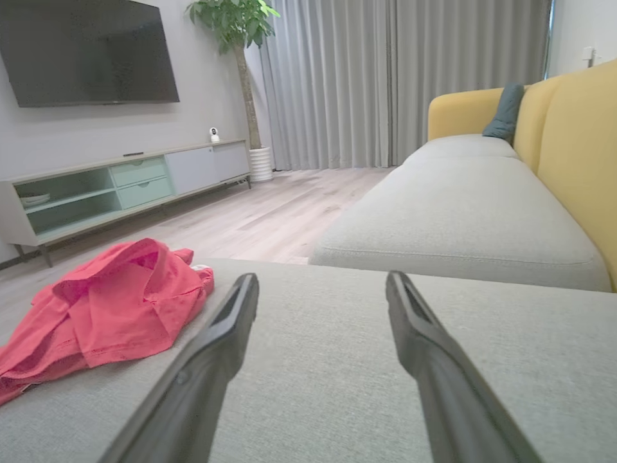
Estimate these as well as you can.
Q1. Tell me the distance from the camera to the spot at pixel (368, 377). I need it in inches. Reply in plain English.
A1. I'd say 9.9 in.

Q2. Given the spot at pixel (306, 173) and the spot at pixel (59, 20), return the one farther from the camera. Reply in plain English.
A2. Farther: the spot at pixel (306, 173)

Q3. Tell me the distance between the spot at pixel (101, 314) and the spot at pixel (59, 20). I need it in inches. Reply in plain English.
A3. About 99.3 in apart.

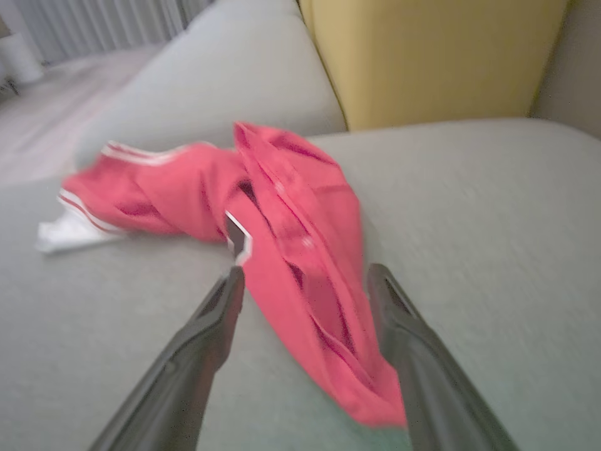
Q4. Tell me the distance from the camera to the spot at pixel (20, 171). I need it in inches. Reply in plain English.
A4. I'd say 54.5 in.

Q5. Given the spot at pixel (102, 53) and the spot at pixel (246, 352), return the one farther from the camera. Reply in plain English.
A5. Farther: the spot at pixel (102, 53)

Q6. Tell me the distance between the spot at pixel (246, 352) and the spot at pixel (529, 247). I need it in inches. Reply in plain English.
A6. About 9.1 in apart.

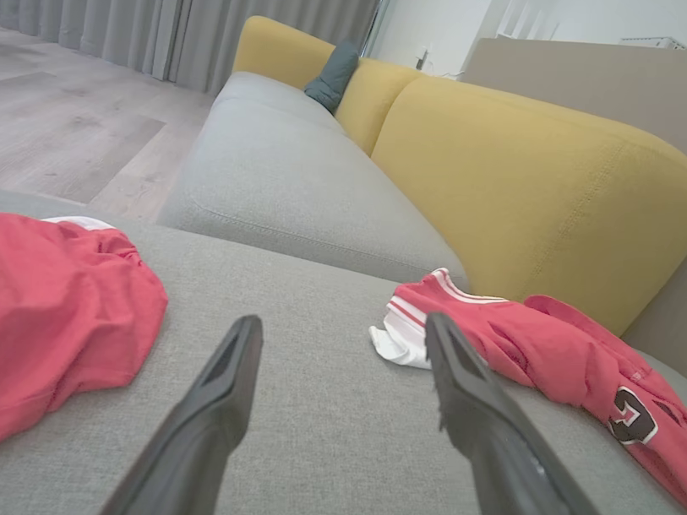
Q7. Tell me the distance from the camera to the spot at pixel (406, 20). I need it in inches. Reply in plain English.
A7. I'd say 108.4 in.

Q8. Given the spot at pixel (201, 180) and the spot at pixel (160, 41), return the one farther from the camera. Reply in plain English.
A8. Farther: the spot at pixel (160, 41)

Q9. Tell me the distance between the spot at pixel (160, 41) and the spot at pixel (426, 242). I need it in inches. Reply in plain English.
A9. About 130.6 in apart.

